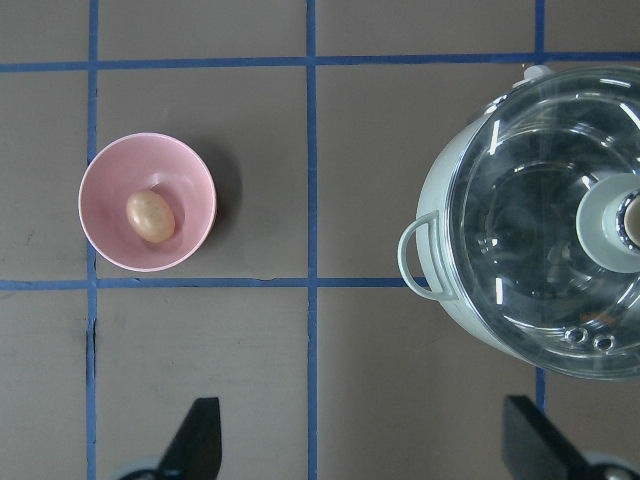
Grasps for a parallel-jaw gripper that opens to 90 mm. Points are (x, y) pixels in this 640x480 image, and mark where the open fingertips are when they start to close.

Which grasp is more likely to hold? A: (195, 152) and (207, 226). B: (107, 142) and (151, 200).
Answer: B

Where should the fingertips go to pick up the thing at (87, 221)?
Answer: [[160, 194], [175, 131]]

